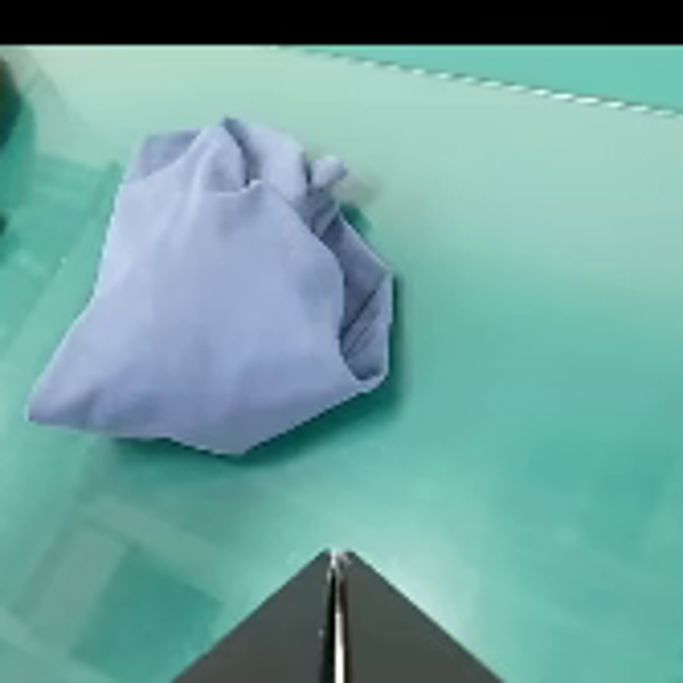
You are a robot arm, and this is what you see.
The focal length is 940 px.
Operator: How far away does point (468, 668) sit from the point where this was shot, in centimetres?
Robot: Depth: 11.5 cm.
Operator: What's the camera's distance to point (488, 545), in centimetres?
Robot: Its depth is about 47.1 cm.
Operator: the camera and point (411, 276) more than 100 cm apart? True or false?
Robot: false
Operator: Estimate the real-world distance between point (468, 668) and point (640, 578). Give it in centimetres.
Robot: 35.9 cm or so.
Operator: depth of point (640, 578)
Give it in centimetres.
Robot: The camera is 44.4 cm from point (640, 578).
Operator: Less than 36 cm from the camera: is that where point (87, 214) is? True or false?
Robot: false
